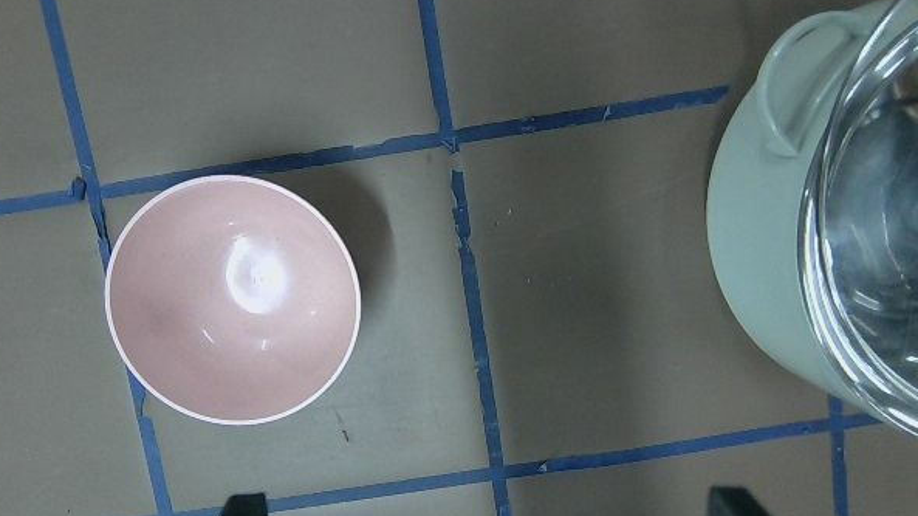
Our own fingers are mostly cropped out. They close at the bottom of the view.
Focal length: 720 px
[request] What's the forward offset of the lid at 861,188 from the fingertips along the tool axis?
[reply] 28.6 centimeters
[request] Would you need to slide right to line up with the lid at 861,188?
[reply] yes
